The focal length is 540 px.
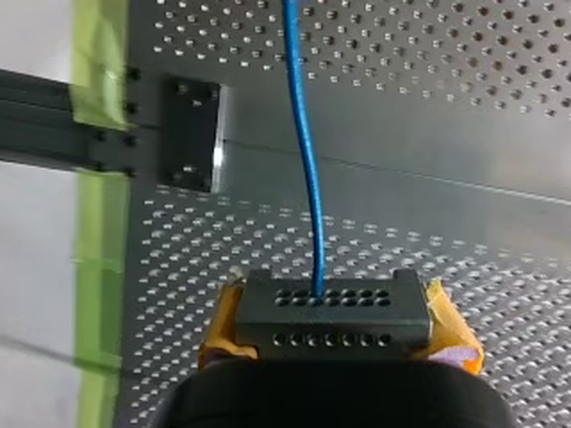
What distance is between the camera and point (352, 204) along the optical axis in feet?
1.590

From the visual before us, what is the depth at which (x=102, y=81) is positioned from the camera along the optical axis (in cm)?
50.4

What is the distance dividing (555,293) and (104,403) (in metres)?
0.470

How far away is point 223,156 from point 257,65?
8.7cm

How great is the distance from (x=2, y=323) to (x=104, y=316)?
120mm

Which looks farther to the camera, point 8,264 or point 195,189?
point 8,264

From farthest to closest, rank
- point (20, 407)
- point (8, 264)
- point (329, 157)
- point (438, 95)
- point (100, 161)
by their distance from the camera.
1. point (20, 407)
2. point (8, 264)
3. point (100, 161)
4. point (329, 157)
5. point (438, 95)

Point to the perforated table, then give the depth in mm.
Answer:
[441,205], 468 mm

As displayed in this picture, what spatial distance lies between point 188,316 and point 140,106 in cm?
20.8

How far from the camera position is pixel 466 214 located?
1.526 feet

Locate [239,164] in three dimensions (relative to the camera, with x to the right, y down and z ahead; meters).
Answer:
(-0.042, -0.045, 0.499)

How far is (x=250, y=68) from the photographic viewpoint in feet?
1.570

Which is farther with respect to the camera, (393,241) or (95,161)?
(95,161)

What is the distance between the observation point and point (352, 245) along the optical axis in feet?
1.616

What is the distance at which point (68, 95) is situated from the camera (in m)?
0.523

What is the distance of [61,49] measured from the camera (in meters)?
0.505

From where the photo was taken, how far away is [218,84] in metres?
0.483

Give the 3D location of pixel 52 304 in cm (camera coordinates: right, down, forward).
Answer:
(-24.0, 9.4, 57.4)
